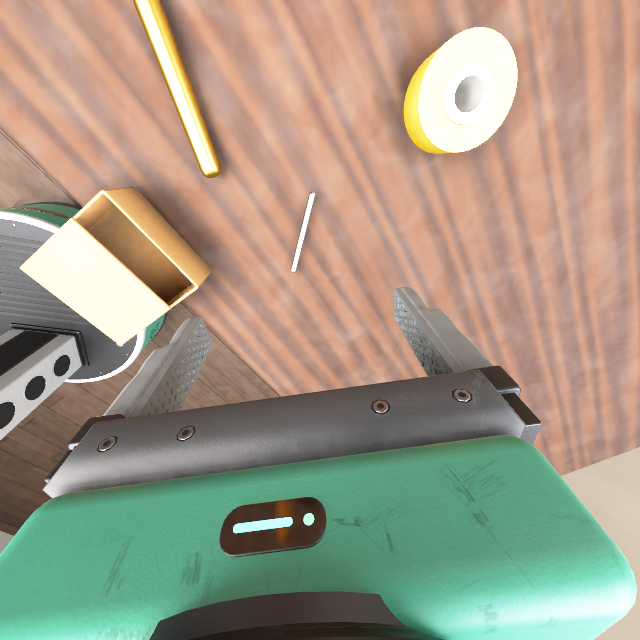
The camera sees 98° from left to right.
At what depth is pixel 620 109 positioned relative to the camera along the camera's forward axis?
0.884 feet

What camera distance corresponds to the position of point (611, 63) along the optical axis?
0.826 ft

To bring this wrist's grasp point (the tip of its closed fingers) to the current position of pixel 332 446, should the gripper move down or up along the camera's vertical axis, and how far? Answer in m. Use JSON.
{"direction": "down", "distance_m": 0.030}

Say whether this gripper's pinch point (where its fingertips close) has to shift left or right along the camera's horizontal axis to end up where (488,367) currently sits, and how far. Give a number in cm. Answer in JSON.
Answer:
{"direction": "right", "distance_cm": 6.8}

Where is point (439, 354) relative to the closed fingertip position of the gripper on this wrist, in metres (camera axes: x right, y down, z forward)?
(0.057, 0.015, -0.058)

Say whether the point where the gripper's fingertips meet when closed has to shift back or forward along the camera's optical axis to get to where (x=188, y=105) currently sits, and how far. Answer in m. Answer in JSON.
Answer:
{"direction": "forward", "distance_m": 0.073}

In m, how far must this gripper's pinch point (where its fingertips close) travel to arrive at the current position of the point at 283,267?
0.177

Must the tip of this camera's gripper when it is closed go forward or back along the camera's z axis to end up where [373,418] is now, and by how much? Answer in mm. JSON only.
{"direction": "back", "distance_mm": 97}

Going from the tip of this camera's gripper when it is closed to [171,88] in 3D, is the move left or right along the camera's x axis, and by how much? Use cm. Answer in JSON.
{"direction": "left", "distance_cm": 11.2}

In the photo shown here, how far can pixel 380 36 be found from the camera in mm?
234

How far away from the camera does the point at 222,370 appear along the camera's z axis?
133.4 centimetres

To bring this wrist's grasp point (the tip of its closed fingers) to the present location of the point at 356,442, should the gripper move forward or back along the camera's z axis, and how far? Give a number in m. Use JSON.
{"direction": "back", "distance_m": 0.102}

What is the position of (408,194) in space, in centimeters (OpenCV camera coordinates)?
(9.4, -13.4, 29.6)

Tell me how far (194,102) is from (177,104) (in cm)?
1.4

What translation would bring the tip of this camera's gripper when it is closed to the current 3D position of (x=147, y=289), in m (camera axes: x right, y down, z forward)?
(-0.160, -0.029, 0.112)

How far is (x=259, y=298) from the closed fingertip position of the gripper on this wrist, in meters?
0.194

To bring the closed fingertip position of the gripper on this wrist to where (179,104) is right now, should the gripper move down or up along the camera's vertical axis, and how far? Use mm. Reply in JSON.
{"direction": "up", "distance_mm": 182}

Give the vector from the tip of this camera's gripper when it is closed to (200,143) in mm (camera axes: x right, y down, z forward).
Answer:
(-96, -158, 86)

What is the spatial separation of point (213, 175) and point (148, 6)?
11.5 cm

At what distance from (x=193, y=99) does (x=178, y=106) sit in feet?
0.046
